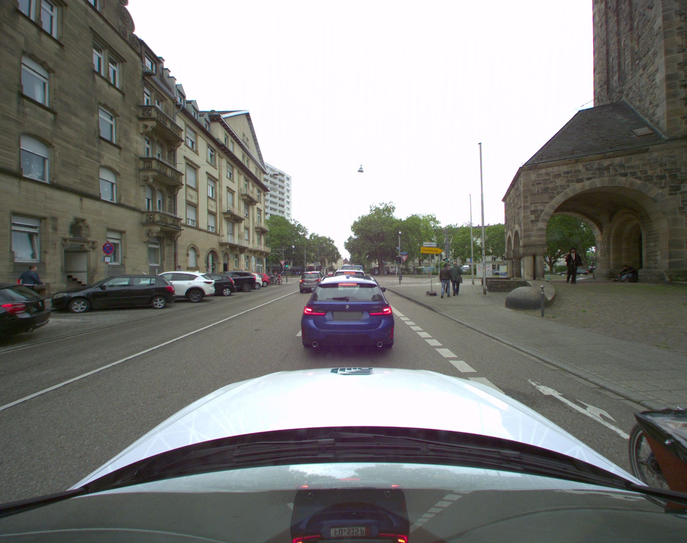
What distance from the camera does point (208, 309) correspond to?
11.6m

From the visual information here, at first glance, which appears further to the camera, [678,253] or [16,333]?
[678,253]

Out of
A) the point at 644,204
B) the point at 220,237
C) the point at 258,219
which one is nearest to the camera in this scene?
the point at 644,204

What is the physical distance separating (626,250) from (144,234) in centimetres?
3097

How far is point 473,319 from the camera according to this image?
7820 millimetres

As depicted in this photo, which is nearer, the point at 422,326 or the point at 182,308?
the point at 422,326

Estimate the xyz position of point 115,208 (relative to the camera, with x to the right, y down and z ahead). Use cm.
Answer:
(-1432, -373, 1582)

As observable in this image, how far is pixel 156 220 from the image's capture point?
17895mm

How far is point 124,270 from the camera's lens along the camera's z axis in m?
16.3

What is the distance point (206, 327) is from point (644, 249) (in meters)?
20.2

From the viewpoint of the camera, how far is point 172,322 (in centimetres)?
853

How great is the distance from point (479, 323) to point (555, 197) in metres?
10.5

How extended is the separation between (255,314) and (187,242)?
1765cm

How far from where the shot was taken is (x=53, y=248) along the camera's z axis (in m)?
12.4

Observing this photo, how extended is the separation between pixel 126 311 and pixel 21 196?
6962 millimetres

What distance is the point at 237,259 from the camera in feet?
110

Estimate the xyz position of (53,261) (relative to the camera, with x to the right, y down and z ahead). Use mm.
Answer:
(-14215, -427, 12406)

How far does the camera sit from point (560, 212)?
18.4m

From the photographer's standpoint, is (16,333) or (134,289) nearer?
(16,333)

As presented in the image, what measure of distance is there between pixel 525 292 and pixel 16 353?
44.7 ft

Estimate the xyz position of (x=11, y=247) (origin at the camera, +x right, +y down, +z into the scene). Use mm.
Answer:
(-14224, -926, 10866)

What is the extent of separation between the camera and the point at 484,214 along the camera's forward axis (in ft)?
43.7

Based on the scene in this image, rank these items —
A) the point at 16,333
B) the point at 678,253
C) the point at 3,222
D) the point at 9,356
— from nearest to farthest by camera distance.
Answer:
the point at 9,356 → the point at 16,333 → the point at 3,222 → the point at 678,253
